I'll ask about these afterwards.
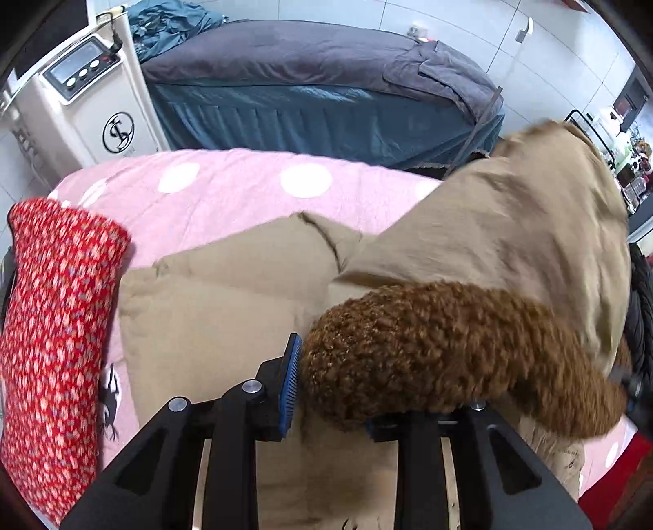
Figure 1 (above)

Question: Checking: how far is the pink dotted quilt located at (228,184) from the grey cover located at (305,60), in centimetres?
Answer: 58.0 cm

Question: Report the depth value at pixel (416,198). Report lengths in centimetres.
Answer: 34.5 cm

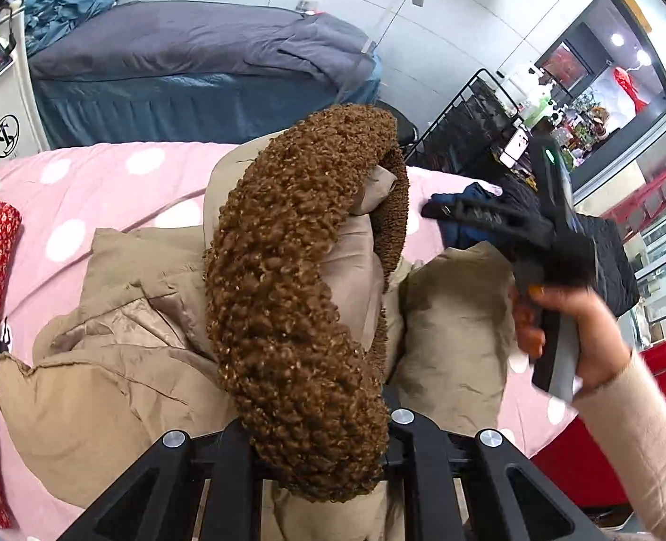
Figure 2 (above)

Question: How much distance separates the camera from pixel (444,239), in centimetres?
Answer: 54.8 cm

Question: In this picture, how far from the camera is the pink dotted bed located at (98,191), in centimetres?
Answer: 34.0 cm

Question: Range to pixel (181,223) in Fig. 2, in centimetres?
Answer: 36.5 cm

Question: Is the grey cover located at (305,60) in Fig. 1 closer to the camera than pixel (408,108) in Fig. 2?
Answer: yes

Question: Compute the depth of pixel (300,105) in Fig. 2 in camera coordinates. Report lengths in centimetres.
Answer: 80.9 cm

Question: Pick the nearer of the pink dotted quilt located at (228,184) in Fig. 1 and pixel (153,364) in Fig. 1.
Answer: pixel (153,364) in Fig. 1

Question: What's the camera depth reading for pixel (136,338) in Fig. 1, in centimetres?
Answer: 14.1 cm

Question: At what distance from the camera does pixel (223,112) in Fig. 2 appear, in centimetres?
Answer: 82.6 cm

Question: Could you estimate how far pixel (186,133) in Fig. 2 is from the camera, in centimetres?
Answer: 90.3 cm

